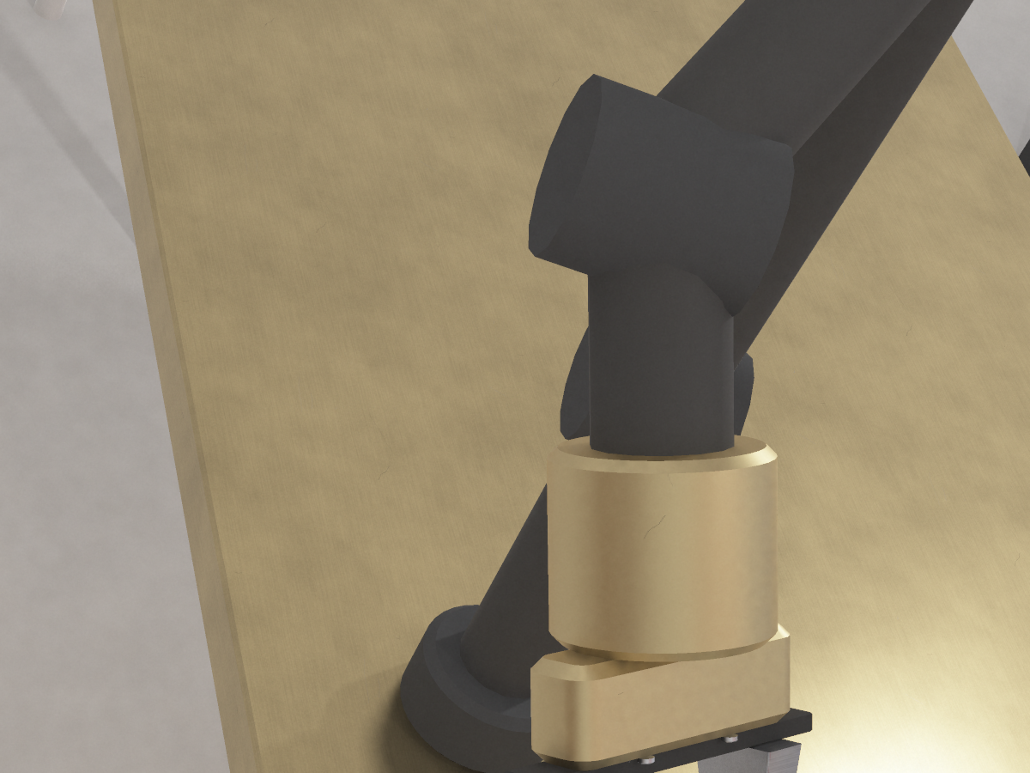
**Question:** Need to know the nearer one: the spot at (x=623, y=318) or the spot at (x=861, y=190).
**Answer:** the spot at (x=623, y=318)

**Question:** Need to know the nearer one: the spot at (x=1003, y=599) or the spot at (x=716, y=319).
**Answer:** the spot at (x=716, y=319)

**Question:** Need to know the nearer one: the spot at (x=523, y=332) or the spot at (x=454, y=643).
**Answer:** the spot at (x=454, y=643)

